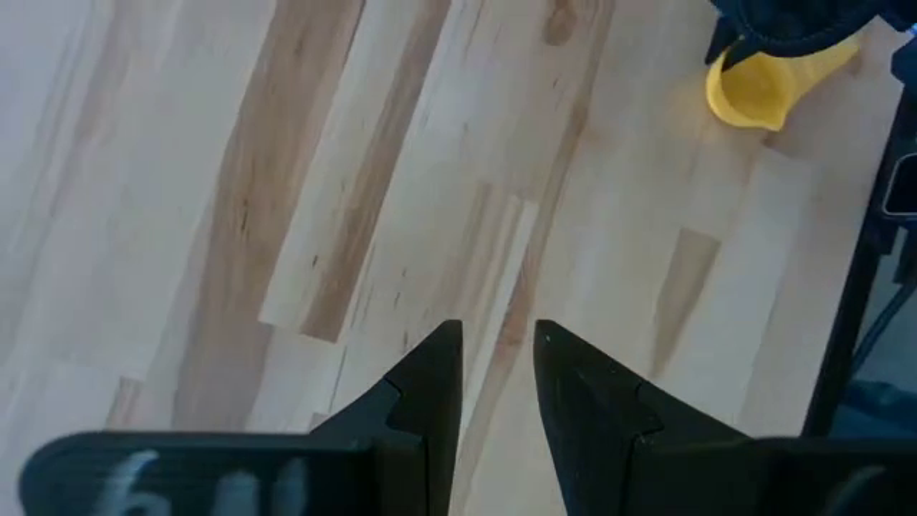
Relative to the end effector, the yellow cup falls on the right.
In the camera picture, the vertical way to aim at the yellow cup is up.
The fingertips would draw level with the yellow cup after a forward move of 212 mm.
